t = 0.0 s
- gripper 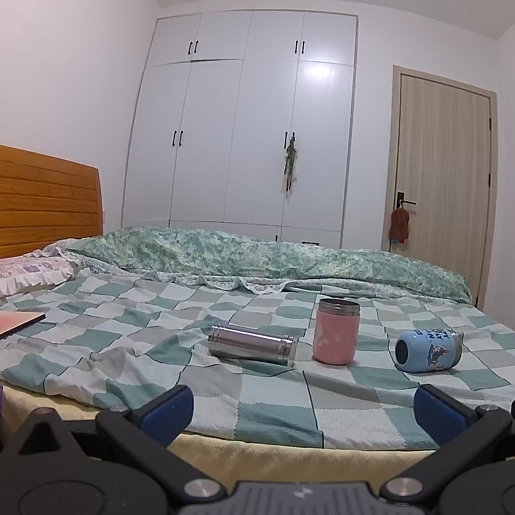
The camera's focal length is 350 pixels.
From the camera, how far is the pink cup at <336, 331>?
~61.9 centimeters
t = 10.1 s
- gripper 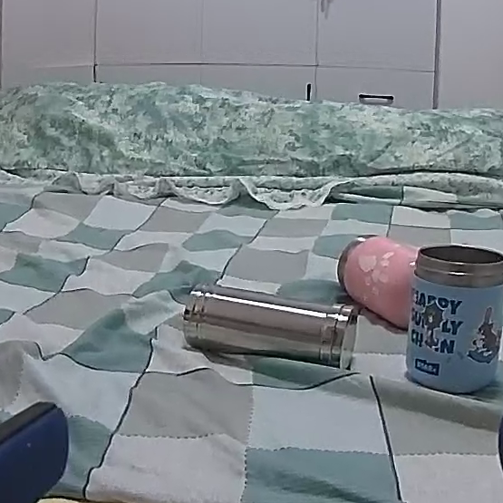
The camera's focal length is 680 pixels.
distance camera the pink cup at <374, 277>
~70.2 centimeters
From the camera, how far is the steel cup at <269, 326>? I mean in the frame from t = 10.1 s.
~59.1 centimeters
